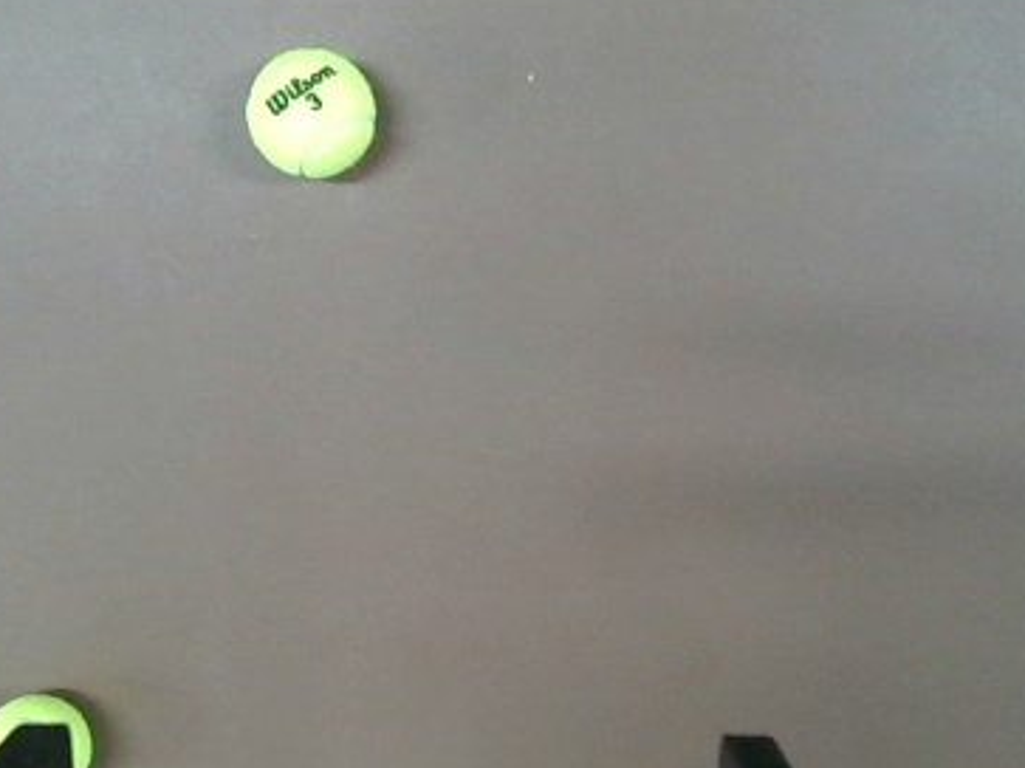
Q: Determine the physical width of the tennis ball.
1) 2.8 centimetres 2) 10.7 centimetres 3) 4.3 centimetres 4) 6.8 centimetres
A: 4
